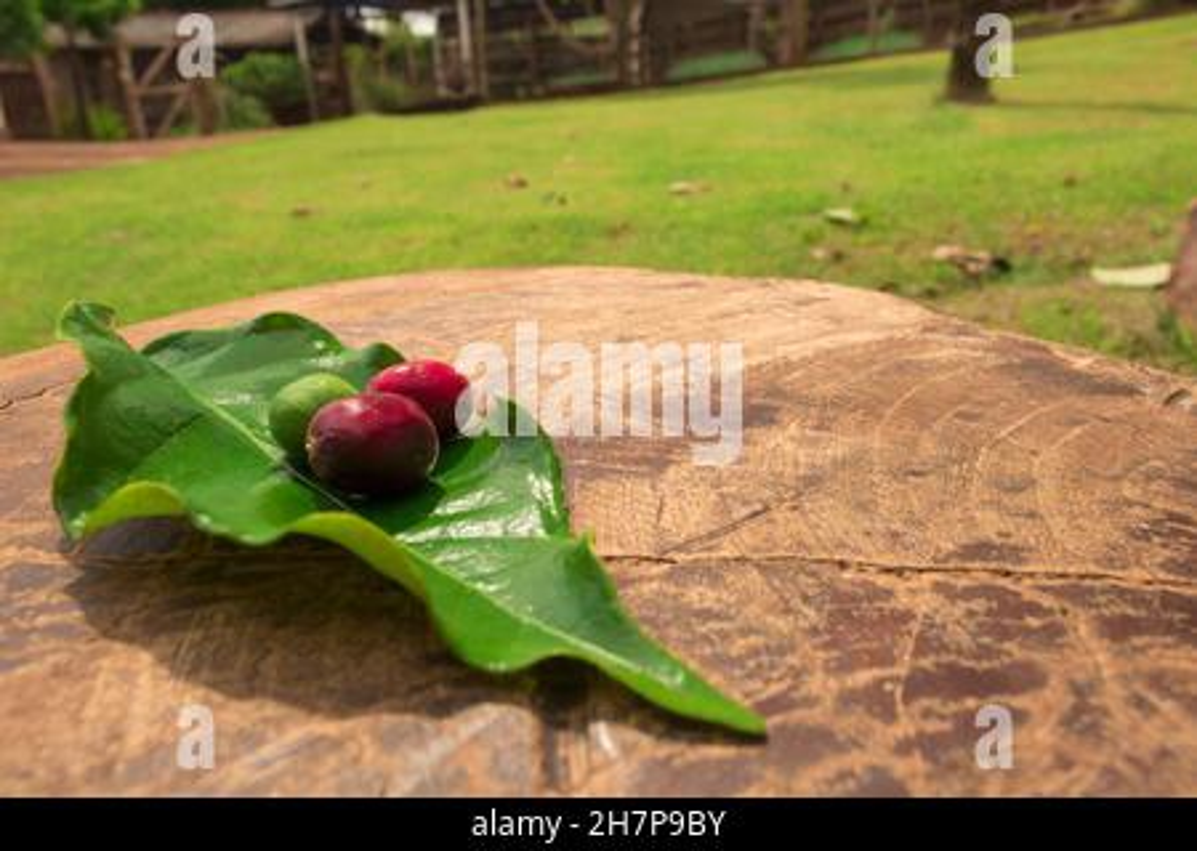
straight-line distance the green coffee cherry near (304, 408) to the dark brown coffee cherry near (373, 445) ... 1.0 centimetres
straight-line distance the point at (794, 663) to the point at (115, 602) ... 8.2 centimetres
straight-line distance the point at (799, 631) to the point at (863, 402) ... 3.2 centimetres
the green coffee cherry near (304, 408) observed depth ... 20.0 centimetres
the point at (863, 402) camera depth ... 20.8 centimetres
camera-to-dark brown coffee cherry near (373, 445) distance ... 19.8 centimetres
